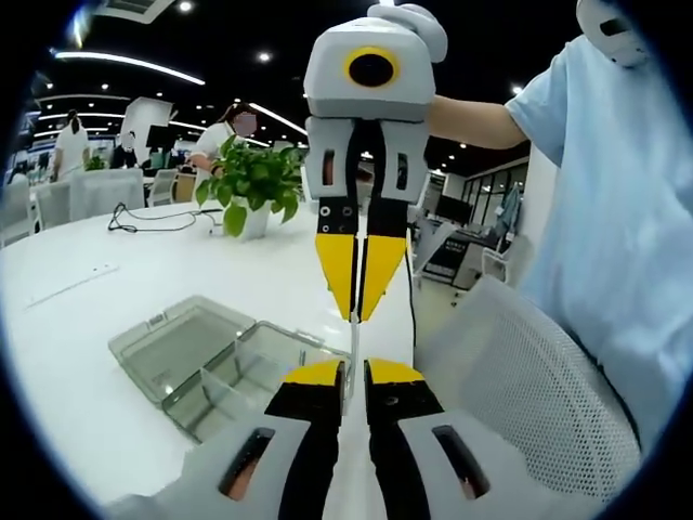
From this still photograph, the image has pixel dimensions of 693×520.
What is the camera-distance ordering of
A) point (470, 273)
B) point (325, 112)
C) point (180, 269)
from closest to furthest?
point (325, 112)
point (180, 269)
point (470, 273)

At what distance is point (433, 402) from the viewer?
6.4 cm

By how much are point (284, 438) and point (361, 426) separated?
7.22 inches

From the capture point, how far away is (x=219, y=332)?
227 millimetres

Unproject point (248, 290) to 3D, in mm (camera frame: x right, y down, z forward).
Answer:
(-187, 58, 382)

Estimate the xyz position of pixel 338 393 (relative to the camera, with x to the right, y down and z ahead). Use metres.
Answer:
(-0.005, 0.051, 0.076)

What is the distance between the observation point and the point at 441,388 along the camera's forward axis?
0.246m

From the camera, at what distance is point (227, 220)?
561 mm

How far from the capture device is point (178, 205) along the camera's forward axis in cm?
87.6

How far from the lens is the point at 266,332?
0.784 ft

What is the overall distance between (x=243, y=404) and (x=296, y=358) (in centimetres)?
9.3

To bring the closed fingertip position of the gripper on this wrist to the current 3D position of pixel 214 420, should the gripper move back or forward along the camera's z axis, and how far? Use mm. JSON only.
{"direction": "forward", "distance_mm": 25}

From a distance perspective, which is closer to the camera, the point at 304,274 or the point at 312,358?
the point at 312,358

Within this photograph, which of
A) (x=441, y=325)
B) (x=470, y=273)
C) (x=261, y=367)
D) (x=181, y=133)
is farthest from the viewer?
(x=181, y=133)

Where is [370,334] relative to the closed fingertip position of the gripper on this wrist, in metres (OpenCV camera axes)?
(0.027, 0.062, 0.235)

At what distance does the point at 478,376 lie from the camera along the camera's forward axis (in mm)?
208

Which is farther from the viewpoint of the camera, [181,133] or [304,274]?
[181,133]

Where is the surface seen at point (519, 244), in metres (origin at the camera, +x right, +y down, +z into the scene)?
(1.802, -0.156, 1.979)

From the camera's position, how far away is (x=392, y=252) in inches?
4.61

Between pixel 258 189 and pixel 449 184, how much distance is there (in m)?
6.003

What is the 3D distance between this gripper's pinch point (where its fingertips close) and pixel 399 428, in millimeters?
65

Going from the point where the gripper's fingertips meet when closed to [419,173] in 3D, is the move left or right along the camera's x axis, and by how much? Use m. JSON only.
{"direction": "right", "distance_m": 0.037}

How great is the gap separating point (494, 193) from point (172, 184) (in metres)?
6.310

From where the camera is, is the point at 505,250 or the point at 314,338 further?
the point at 505,250

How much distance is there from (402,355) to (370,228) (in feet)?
0.840

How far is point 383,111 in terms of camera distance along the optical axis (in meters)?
0.119

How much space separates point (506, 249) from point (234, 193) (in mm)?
2900
